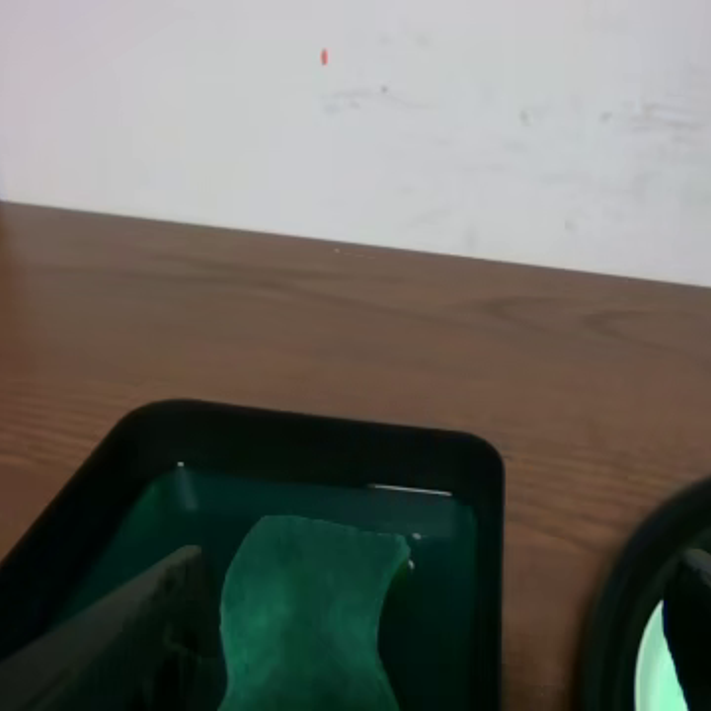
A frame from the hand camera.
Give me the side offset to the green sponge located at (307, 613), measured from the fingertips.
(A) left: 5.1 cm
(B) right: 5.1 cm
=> A
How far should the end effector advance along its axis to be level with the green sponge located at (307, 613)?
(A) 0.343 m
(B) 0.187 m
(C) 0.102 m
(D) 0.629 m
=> C
